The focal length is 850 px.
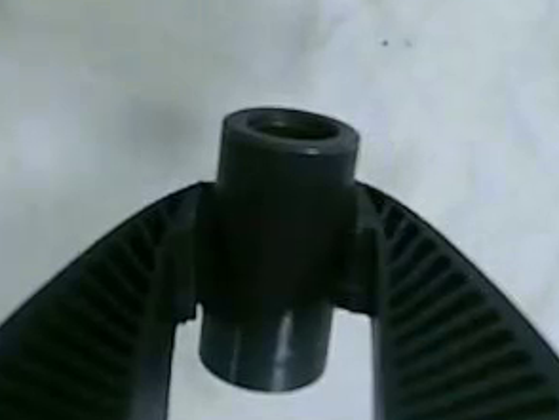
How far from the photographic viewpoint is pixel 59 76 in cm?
14.8

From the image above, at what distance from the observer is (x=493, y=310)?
0.337 ft

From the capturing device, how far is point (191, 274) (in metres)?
0.121

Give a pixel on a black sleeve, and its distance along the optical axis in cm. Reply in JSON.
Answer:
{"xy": [288, 154], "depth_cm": 11.6}

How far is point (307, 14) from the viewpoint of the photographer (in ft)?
0.473

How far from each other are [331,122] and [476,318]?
0.133 ft

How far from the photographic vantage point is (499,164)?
6.09 inches

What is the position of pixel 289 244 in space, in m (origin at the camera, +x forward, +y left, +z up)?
(0.121, -0.001, -0.005)

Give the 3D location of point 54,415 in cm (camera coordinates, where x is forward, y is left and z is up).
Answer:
(9.0, 2.2, -2.0)

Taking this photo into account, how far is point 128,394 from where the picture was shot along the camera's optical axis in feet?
0.304

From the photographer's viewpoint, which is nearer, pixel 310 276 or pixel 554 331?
pixel 310 276

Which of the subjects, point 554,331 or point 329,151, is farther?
point 554,331

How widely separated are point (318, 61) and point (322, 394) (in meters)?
0.068

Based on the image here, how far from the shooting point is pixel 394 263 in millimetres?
113

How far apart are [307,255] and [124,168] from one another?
0.155ft

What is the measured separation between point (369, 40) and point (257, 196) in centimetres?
4.3

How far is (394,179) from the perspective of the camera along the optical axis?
0.157m

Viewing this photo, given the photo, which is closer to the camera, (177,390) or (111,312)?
(111,312)
